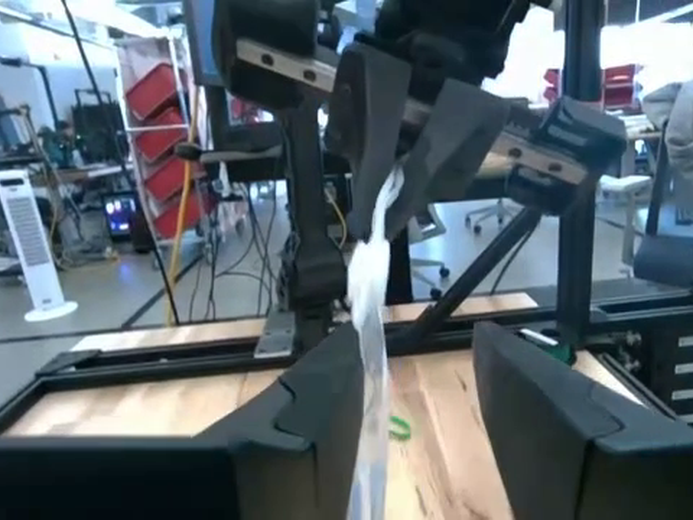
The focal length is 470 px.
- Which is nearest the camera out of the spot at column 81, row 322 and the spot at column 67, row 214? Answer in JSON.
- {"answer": "spot at column 81, row 322"}
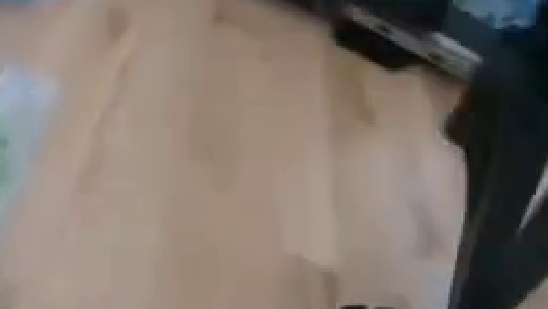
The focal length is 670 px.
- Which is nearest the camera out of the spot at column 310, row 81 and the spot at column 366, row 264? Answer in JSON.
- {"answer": "spot at column 366, row 264"}
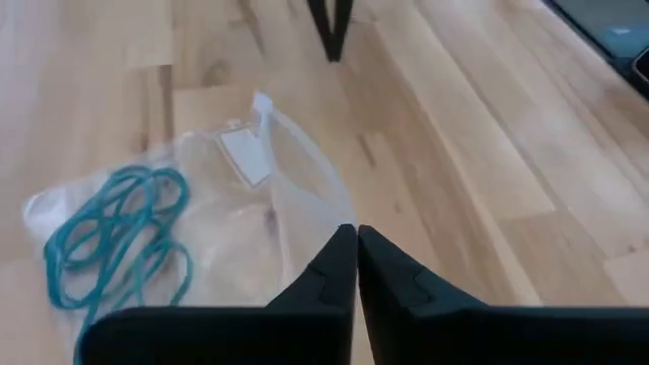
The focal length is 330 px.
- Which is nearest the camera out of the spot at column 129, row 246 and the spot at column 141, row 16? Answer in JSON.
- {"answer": "spot at column 129, row 246"}
